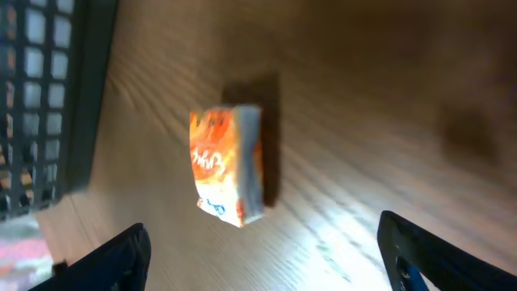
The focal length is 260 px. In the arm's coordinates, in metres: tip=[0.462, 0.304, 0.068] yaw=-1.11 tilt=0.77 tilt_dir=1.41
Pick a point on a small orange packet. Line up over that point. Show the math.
Small orange packet: pixel (224, 128)
Going straight down, the gripper lands at: (333, 204)
Offset right in the picture: about -0.048 m
Offset up in the picture: about 0.044 m
Picture right, in the arm's axes = (cos(yaw), sin(yaw)) = (cos(-1.11), sin(-1.11)) = (0.445, -0.896)
Picture up, in the arm's axes = (-sin(yaw), cos(yaw)) = (0.896, 0.445)
Move = offset right * picture right + offset up * picture up = -0.048 * (0.445, -0.896) + 0.044 * (0.896, 0.445) = (0.018, 0.063) m
Goal = tip + move = (0.462, 0.304) + (0.018, 0.063) = (0.480, 0.367) m
Distance to move = sqrt(0.018^2 + 0.063^2) = 0.066 m
Already lined up (within 0.02 m)? 0.066 >= 0.02, so no
